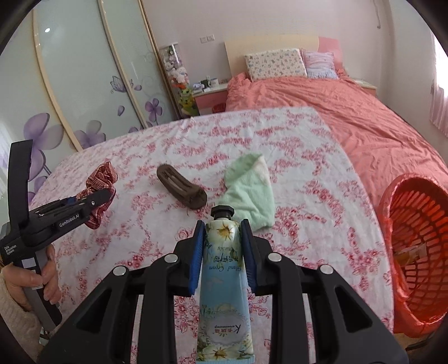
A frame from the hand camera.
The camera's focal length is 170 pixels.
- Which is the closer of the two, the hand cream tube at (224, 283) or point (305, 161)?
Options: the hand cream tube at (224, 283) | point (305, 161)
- the hand cream tube at (224, 283)
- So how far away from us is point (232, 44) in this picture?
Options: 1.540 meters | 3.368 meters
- 1.540 meters
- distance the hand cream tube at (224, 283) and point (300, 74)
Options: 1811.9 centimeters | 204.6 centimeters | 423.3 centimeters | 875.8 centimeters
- 204.6 centimeters
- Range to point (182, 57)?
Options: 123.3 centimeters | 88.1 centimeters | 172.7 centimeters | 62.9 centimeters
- 172.7 centimeters
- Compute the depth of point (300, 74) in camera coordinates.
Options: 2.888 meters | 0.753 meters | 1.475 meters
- 1.475 meters
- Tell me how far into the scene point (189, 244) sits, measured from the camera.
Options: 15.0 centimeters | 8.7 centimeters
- 8.7 centimeters
